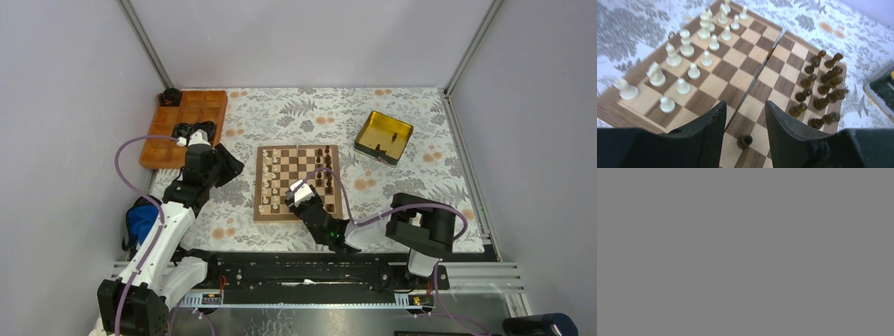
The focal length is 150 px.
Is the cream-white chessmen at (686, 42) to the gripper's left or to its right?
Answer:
Left.
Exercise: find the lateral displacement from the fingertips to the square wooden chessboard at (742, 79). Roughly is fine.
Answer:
6 mm left.
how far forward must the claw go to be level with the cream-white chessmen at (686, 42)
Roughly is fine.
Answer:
92 mm.
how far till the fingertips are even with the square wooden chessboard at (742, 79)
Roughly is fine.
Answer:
70 mm.
